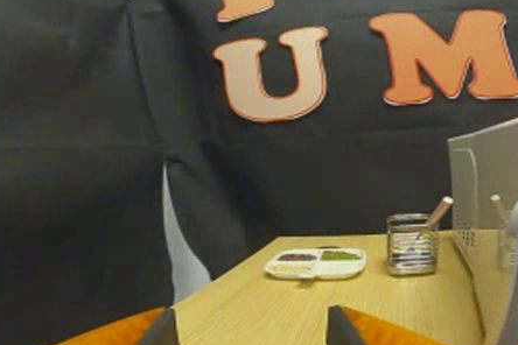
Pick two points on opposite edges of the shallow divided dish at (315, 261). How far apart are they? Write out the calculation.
Actual span: about 17.3 cm
Edge pixels: (265, 263), (365, 263)
Apparent span = 365 - 265 = 100 px
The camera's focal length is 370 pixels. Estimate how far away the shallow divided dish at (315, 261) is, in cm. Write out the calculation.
Distance from the camera = focal length * actual span / apparent span = 370 * 17.3 / 100 = 64.0 cm
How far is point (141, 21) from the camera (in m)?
1.256
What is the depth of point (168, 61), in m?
1.195
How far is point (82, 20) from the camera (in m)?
1.031
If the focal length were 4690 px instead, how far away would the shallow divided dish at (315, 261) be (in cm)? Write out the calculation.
Distance from the camera = focal length * actual span / apparent span = 4690 * 17.3 / 100 = 811.4 cm
